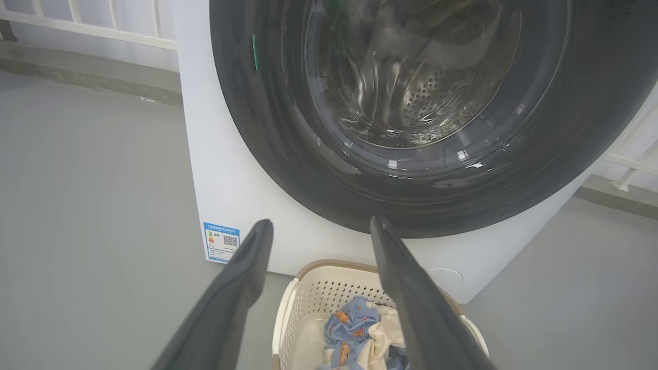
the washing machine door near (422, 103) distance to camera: 35 cm
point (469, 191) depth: 35 cm
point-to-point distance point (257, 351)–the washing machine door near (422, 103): 47 cm
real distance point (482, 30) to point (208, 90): 33 cm
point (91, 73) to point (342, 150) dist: 115 cm
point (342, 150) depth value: 35 cm
